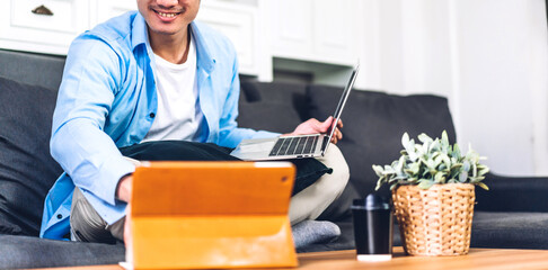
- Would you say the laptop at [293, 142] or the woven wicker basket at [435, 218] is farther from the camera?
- the laptop
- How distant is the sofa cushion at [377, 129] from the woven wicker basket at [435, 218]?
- 126 centimeters
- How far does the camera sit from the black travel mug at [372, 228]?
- 174 centimeters
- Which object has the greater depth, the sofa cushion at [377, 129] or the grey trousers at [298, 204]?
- the sofa cushion
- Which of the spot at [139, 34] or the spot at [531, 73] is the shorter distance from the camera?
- the spot at [139, 34]
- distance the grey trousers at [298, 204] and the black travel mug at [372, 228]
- 37 centimeters
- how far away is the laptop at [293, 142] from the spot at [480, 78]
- 178 centimeters
